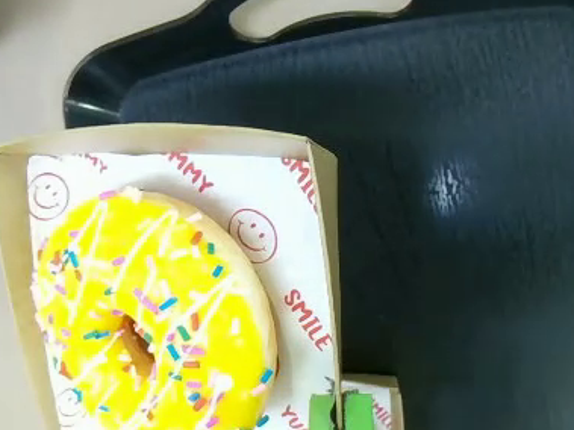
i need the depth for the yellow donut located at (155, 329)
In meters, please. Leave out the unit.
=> 0.150
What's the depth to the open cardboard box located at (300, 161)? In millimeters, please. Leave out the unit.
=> 143
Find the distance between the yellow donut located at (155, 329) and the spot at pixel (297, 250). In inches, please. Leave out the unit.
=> 1.8
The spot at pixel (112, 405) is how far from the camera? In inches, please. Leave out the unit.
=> 6.3
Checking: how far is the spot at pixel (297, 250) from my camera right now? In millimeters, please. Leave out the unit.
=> 148
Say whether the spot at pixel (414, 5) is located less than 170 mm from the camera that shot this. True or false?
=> false
